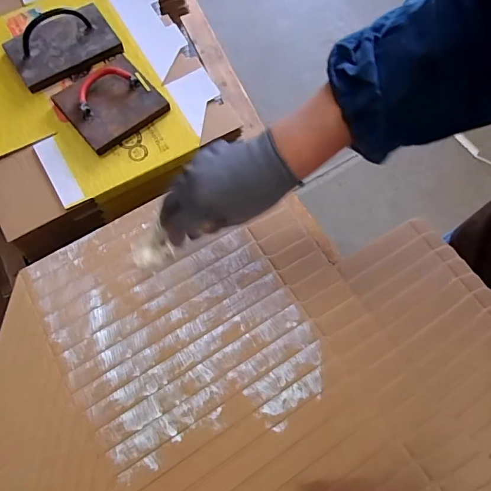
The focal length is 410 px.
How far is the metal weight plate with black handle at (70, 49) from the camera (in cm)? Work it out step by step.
Opposite edges: (13, 65), (106, 20)
Actual size: about 23.9 cm
Size in pixels = sqrt((106 - 13)^2 + (65 - 20)^2) = 103 px
Depth = focal length * actual size / size in pixels = 410 * 23.9 / 103 = 95.1 cm
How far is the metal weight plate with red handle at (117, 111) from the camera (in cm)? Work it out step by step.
Opposite edges: (75, 129), (147, 80)
Actual size: about 19.5 cm
Size in pixels = sqrt((147 - 75)^2 + (129 - 80)^2) = 87 px
Depth = focal length * actual size / size in pixels = 410 * 19.5 / 87 = 91.9 cm
